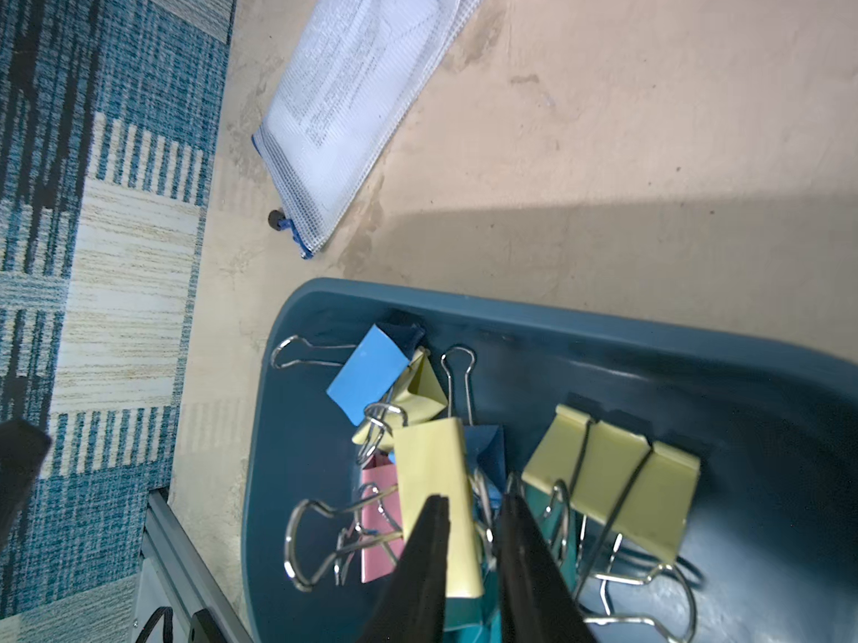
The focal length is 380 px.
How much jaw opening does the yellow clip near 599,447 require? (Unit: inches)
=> ~1.2 in
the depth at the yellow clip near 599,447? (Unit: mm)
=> ~137 mm
